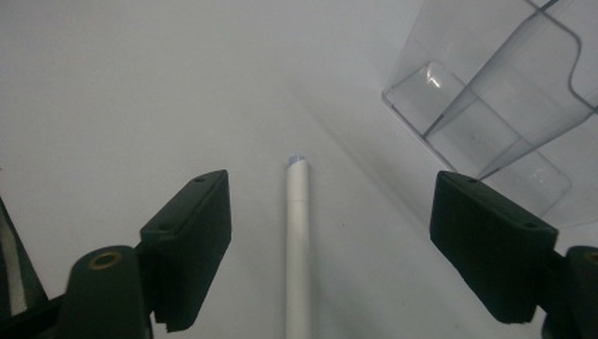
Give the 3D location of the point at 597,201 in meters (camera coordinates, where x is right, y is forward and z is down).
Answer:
(0.126, 0.128, 0.014)

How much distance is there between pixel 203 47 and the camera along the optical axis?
0.220m

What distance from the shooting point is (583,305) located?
5.4 centimetres

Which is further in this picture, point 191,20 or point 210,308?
point 191,20

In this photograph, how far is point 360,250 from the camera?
0.172 meters

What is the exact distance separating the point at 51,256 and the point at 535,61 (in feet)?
0.798

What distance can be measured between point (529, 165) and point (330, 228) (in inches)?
4.05

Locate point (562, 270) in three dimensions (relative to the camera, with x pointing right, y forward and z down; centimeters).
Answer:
(5.4, 6.3, 2.1)

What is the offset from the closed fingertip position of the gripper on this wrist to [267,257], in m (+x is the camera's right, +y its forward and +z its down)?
(-0.026, 0.055, 0.042)

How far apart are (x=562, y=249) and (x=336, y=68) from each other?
17.8cm

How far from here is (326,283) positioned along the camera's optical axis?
16.5cm

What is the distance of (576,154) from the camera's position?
4.84 inches

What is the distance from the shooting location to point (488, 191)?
8.3cm

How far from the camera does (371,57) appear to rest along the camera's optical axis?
0.225 m

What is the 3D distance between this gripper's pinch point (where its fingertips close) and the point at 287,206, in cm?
6.7

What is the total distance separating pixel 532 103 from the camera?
0.415ft

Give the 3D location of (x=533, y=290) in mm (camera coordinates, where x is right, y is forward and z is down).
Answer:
(52, 67, 27)

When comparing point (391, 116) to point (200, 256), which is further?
point (391, 116)

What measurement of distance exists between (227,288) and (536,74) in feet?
0.557

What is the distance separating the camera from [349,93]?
0.211 meters

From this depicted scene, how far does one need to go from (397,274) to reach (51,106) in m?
0.236

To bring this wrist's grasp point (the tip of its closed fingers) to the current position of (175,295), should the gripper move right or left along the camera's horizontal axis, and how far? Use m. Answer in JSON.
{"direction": "left", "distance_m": 0.036}

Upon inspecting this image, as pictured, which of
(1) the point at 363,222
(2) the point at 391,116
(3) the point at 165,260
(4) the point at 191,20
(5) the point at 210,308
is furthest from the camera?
(4) the point at 191,20

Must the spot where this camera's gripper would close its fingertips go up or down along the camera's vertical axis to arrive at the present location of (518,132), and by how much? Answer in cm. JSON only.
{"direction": "up", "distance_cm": 2.4}

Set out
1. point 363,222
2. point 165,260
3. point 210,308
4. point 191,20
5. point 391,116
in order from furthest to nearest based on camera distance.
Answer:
1. point 191,20
2. point 391,116
3. point 363,222
4. point 210,308
5. point 165,260

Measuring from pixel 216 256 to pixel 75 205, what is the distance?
13.5 centimetres

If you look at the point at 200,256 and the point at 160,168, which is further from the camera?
the point at 160,168
